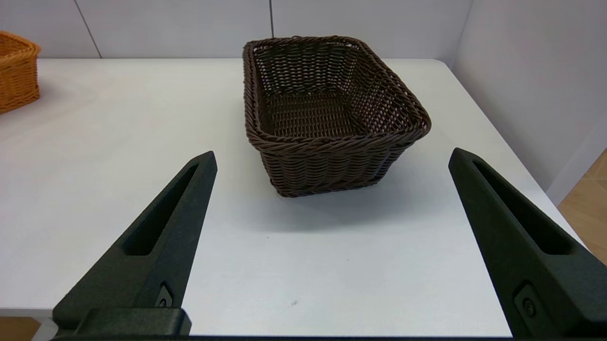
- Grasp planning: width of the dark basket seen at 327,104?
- Looks like 19 centimeters.
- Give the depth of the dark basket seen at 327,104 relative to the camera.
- About 51 centimeters from the camera.
